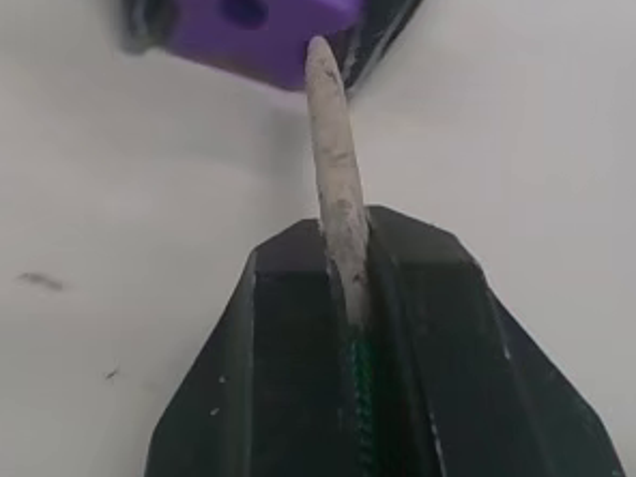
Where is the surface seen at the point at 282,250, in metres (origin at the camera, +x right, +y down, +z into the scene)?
(-0.004, 0.001, 0.085)

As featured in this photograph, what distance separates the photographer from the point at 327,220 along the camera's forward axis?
0.299ft

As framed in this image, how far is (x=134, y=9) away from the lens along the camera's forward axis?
5.18 inches

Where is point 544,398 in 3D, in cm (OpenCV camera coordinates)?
(1.8, 1.3, 6.9)

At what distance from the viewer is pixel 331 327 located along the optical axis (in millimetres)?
72

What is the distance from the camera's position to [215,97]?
0.144 meters

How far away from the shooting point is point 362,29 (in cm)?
12.6

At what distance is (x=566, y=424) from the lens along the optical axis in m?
0.068

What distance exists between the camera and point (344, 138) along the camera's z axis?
0.097 meters

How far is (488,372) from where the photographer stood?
0.067 m

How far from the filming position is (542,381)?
0.070m
